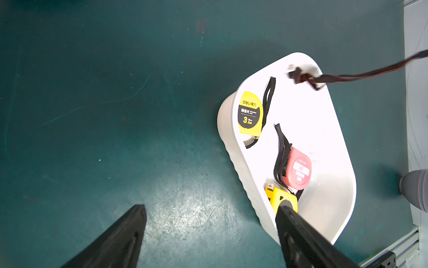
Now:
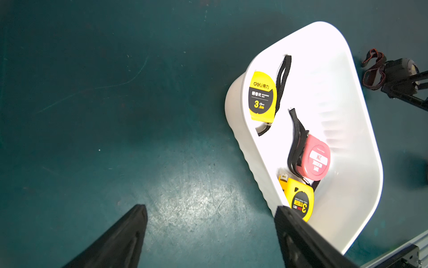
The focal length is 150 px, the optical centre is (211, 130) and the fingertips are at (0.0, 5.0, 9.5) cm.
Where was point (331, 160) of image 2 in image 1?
[312, 171]
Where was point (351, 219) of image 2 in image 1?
[330, 226]
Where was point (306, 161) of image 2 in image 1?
[290, 172]
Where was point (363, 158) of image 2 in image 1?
[340, 169]
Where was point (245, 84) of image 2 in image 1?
[235, 102]
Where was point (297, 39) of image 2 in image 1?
[281, 65]
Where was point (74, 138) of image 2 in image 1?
[76, 148]
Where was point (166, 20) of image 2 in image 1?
[166, 44]
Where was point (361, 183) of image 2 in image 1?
[339, 192]
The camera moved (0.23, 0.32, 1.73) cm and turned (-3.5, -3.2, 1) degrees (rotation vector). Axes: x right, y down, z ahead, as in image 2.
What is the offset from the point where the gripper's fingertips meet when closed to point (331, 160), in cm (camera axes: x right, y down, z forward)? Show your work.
Same point in image 1: (312, 171)
Lens distortion: small
With the camera's turn undone = (312, 171) rotated by (3.5, 3.2, -1) degrees = (324, 161)
Shift in x = 324 - 331 = -7 px, too small to triangulate
Depth by eye ≈ 24.8 cm
Right of the camera ≈ 19.8 cm
Down from the camera ≈ 4.7 cm
Offset = (right, down, depth) - fingertips = (19.8, 4.7, 24.8) - (0.0, 5.0, 9.5) = (19.8, -0.3, 15.3) cm
Would closing now pinch that exact spot? no
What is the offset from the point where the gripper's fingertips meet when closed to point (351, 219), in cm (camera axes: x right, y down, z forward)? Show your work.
Same point in image 1: (330, 226)
Lens distortion: small
With the camera's turn undone = (330, 226) rotated by (3.5, 3.2, -1) degrees = (341, 216)
Shift in x = 341 - 351 = -10 px
Pixels from centre = 341 - 211 = 130 px
Depth = (focal length × move right - pixels from centre × move ahead) / shift = (150 × 0.23 - 130 × 1.73) / (-10) = (34.5 - 224.9) / (-10) = -190.4 / (-10) = 19.0 cm
Right of the camera ≈ 17.7 cm
Down from the camera ≈ 10.7 cm
Offset = (right, down, depth) - fingertips = (17.7, 10.7, 19.0) - (0.0, 5.0, 9.5) = (17.7, 5.7, 9.5) cm
Would closing now pinch that exact spot? no
